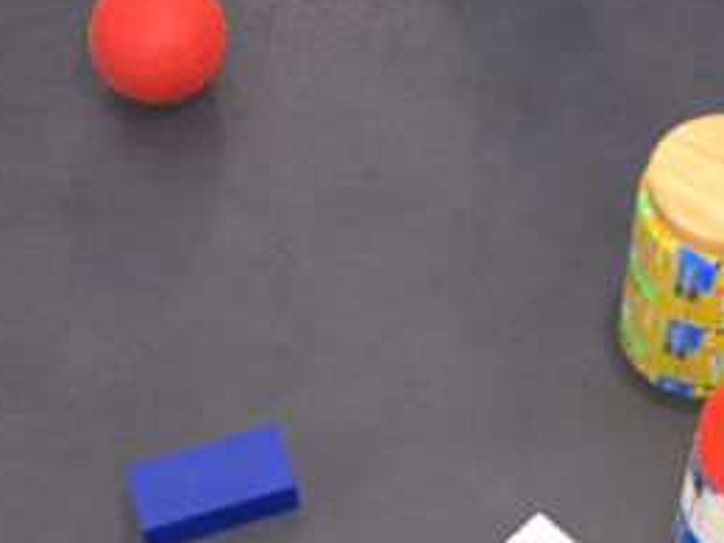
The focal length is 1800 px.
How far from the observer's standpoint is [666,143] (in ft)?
2.767

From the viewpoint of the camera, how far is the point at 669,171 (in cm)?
83.4

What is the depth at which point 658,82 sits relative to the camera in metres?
1.044

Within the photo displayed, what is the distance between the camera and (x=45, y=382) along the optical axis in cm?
94.4

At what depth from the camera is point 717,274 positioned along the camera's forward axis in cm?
82.8

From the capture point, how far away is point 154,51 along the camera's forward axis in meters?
0.996

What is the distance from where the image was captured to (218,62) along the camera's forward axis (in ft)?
3.388
